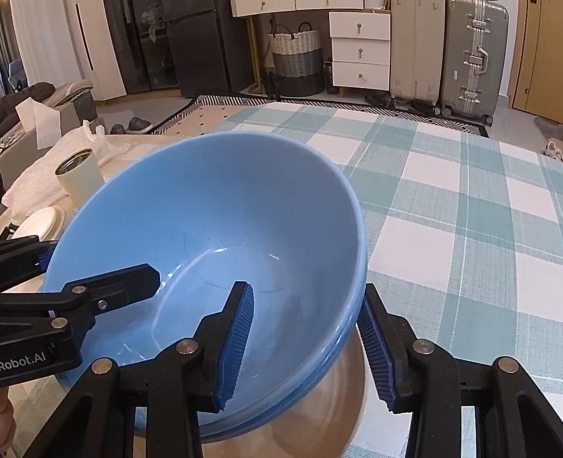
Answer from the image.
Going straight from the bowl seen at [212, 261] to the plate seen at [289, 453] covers 151 millimetres.
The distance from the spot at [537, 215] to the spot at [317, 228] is 361 millimetres.
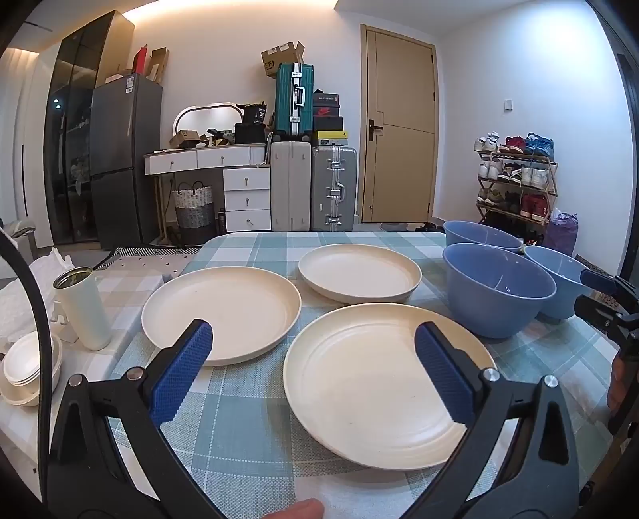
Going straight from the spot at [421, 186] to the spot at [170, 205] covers 3275 millimetres.
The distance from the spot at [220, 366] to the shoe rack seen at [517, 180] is 2395 millimetres.
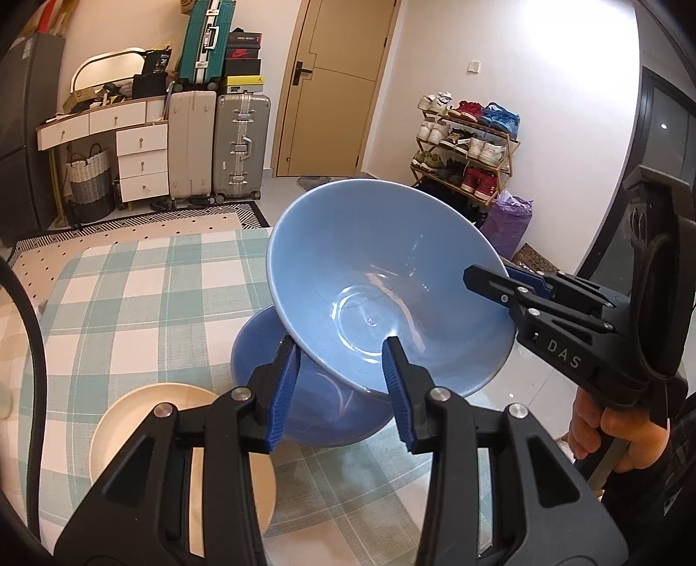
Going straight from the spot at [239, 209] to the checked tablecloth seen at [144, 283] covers 1786 millimetres.
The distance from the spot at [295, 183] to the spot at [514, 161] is 2284 millimetres.
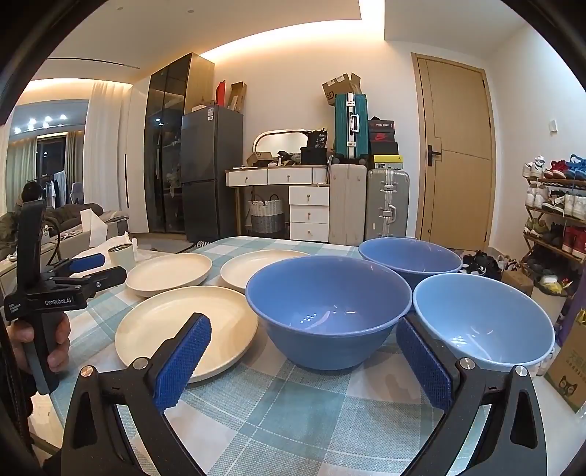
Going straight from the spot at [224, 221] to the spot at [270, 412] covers 2579 millimetres.
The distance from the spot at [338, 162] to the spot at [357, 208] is 492 millimetres.
